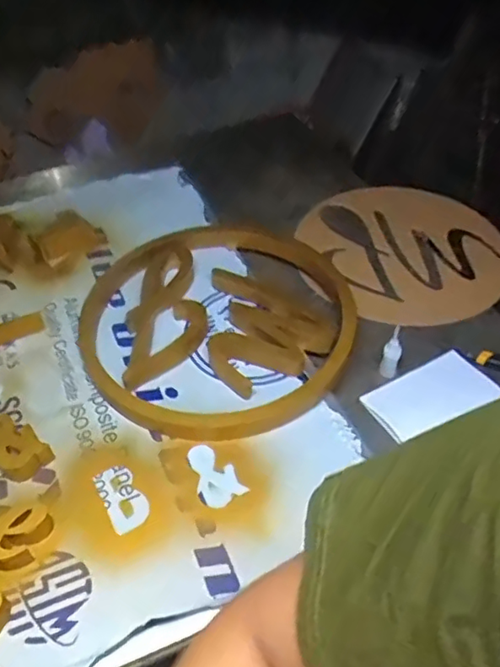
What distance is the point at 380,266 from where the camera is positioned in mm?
1225

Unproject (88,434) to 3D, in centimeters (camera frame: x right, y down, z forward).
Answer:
(-26.2, 16.5, 92.8)

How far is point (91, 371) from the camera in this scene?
3.197ft

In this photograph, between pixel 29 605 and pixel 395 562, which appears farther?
pixel 29 605

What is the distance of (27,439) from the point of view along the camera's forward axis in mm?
879

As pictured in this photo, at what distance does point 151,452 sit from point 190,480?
0.267ft

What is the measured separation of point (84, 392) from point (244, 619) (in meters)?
0.701

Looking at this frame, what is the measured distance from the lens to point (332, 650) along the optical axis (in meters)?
0.269

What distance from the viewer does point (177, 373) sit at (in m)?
1.007

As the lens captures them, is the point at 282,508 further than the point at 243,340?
No

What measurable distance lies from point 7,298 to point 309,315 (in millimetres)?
601

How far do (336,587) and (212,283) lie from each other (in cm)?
89.6

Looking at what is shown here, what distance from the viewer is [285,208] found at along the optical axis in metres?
1.449

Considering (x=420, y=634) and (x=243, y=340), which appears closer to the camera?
(x=420, y=634)

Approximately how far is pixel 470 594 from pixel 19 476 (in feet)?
2.612

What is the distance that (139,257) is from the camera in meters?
1.199

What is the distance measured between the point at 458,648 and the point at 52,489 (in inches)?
29.88

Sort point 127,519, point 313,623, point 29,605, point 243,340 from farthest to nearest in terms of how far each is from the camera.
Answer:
point 243,340, point 127,519, point 29,605, point 313,623

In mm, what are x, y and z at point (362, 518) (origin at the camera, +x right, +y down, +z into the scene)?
(53, 88, 278)

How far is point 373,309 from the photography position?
53.23 inches

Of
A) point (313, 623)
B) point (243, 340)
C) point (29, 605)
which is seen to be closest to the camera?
point (313, 623)

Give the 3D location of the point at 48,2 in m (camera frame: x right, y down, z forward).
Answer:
(-0.611, -1.001, 1.718)

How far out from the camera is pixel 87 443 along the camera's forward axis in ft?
3.014
